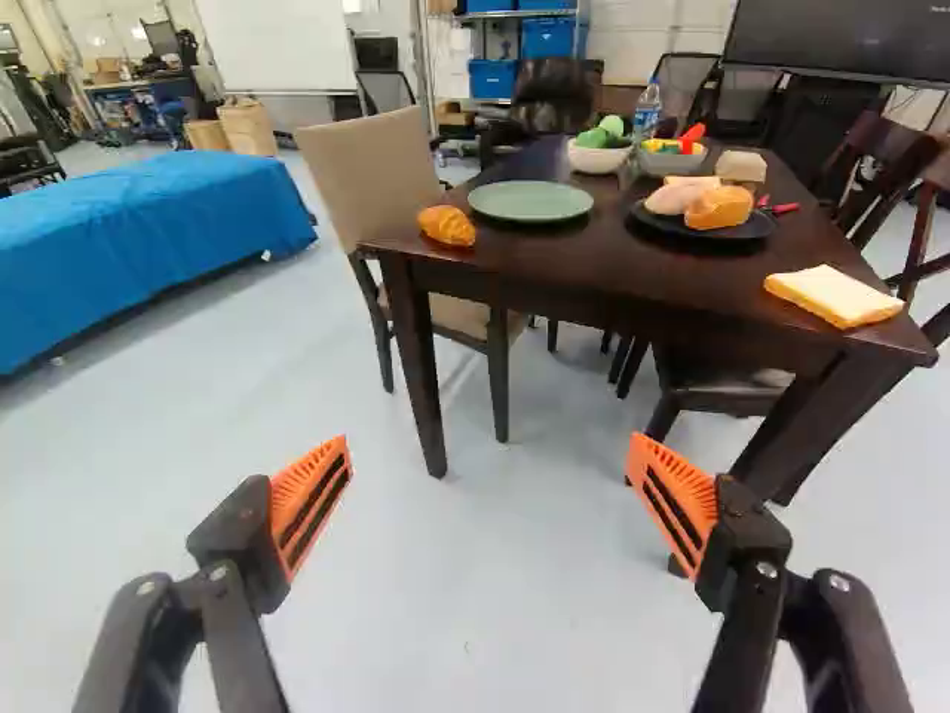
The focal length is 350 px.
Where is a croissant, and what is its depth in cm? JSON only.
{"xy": [443, 223], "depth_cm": 57.9}
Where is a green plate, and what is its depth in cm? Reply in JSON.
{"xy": [526, 201], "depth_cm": 75.2}
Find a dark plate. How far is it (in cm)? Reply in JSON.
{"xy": [760, 226], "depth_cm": 61.8}
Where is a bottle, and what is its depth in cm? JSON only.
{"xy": [647, 110], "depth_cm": 93.7}
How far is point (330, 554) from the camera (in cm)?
89.4
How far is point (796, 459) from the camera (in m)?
0.544
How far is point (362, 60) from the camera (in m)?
3.840
